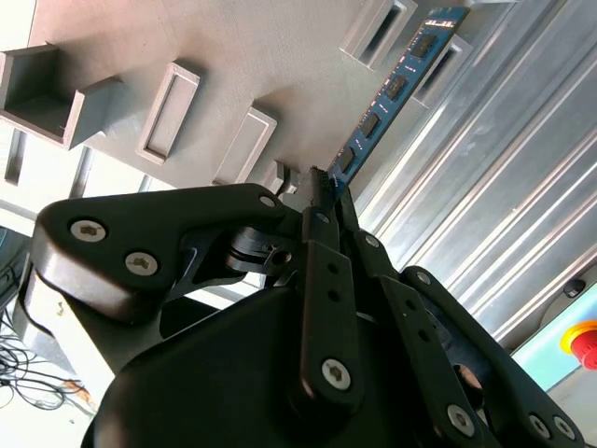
Measured in 3D, the distance from the spot at pixel (53, 297) to the spot at pixel (100, 52) is 6.8 inches.
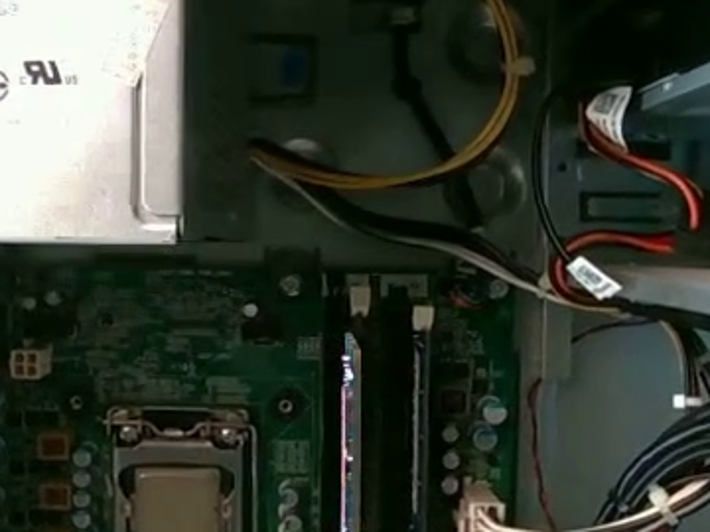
Measured in 3D, the distance from the spot at pixel (403, 357) to the spot at pixel (174, 483) is 3.6 inches.
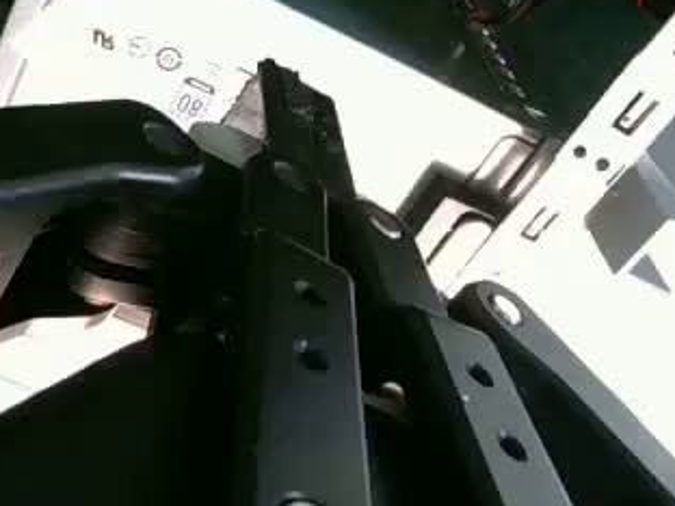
Measured in 3D, the distance from the spot at pixel (455, 433) to the spot at pixel (667, 388) is 18.6 inches.
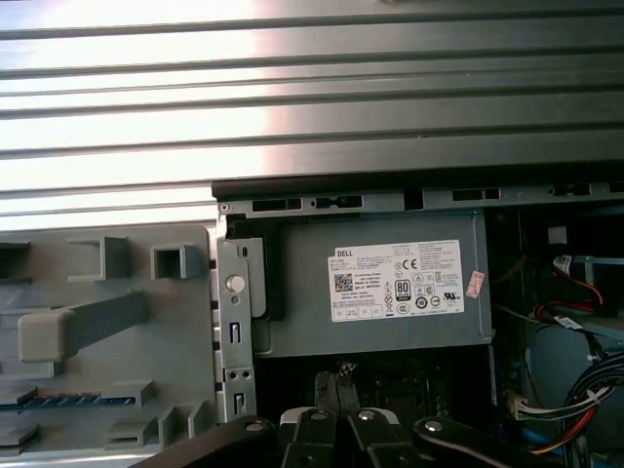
Measured in 3D, the distance from the spot at pixel (166, 73) to the spot at pixel (99, 287) is 8.7 inches.
